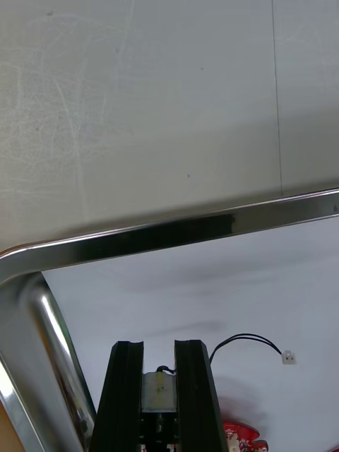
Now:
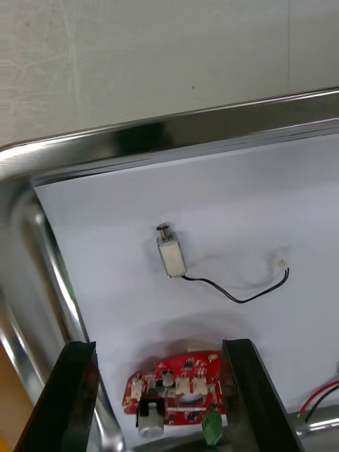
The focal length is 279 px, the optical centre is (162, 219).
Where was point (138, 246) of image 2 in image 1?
[139, 318]
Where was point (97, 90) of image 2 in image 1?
[98, 181]
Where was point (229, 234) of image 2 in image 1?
[226, 306]
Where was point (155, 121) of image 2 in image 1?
[149, 223]
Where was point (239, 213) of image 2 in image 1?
[235, 287]
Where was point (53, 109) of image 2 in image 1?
[59, 198]
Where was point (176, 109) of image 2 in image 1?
[173, 195]
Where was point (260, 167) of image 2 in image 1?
[254, 245]
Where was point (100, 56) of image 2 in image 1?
[102, 152]
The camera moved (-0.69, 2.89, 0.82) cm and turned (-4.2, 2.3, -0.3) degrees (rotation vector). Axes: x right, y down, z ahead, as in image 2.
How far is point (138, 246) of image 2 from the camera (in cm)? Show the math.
In image 1: (139, 318)
Lens distortion: small
Without the rotation = (139, 318) rotated by (4.2, -2.3, 0.3) degrees = (128, 296)
Disparity in y = 296 − 246 = 50 px
Pixels from centre = 296 − 219 = 77 px
Depth = (focal length × move down − pixels from centre × move ahead) ÷ disparity = (279 × 2.89 − 77 × 0.82) ÷ 50 = (806.31 − 63.14) ÷ 50 = 743.17 ÷ 50 = 14.9 cm
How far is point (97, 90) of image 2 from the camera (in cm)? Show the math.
In image 1: (98, 181)
Lens distortion: small
Without the rotation = (98, 181) rotated by (4.2, -2.3, 0.3) degrees = (85, 159)
Disparity in y = 159 − 90 = 69 px
Pixels from centre = 159 − 219 = -60 px
Depth = (focal length × move down − pixels from centre × move ahead) ÷ disparity = (279 × 2.89 − (-60) × 0.82) ÷ 69 = (806.31 − (-49.2)) ÷ 69 = 855.51 ÷ 69 = 12.4 cm
